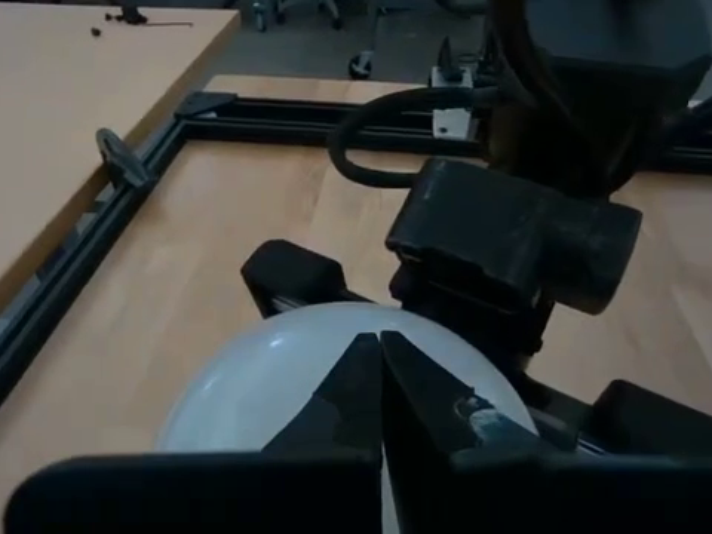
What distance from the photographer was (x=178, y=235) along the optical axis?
426 mm

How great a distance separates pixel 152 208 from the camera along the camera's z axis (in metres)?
0.452

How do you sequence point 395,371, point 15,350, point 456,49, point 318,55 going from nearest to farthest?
point 395,371 < point 15,350 < point 456,49 < point 318,55

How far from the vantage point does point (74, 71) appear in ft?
2.205

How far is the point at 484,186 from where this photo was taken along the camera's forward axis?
0.151 m

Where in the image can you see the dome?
(258, 401)

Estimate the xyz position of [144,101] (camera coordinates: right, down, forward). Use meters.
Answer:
(-0.275, -0.215, 0.612)

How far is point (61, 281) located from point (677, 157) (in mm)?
592

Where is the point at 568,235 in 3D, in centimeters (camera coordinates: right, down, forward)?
(6.2, -0.9, 14.2)

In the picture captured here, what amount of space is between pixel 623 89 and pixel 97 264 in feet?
1.276

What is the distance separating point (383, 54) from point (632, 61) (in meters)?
2.977

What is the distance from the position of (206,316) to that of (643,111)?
302mm

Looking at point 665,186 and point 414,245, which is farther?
point 665,186

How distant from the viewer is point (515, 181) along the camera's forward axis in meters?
0.150

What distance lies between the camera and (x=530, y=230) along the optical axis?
143 millimetres

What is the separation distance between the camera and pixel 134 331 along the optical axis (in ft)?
1.138

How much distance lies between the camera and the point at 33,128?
554mm
